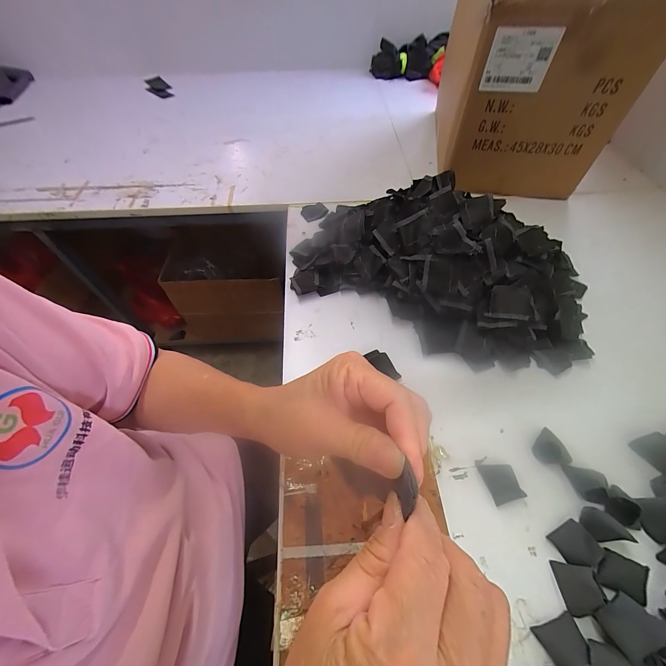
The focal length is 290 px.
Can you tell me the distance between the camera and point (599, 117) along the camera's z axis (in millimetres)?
532

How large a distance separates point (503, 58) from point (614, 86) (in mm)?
196

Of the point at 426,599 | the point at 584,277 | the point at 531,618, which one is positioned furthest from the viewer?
the point at 584,277

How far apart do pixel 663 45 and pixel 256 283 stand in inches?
37.06

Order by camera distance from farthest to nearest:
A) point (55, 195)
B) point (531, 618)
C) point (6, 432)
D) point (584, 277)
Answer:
point (55, 195) → point (584, 277) → point (531, 618) → point (6, 432)

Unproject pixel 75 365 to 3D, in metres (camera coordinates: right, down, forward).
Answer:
(-0.187, 0.023, 0.212)

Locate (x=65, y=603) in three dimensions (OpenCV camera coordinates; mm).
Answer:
(-154, 156, 168)

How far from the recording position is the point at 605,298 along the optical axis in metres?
0.505

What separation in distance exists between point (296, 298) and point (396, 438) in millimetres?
394

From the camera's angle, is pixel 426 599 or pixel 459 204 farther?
pixel 459 204

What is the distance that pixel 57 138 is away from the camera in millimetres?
1019

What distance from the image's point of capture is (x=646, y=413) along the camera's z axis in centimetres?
40.2

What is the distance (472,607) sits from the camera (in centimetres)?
10.7

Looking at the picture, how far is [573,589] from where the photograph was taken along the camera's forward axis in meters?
0.286

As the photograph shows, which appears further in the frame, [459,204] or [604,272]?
[604,272]

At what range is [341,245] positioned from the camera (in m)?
0.525

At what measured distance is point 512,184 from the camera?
657mm

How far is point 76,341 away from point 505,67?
0.728 metres

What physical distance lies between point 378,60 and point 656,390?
4.652 feet

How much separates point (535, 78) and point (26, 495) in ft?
2.707

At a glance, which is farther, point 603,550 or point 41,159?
point 41,159

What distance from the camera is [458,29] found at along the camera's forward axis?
739mm

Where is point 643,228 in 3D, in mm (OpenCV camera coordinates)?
(635, -213, 596)
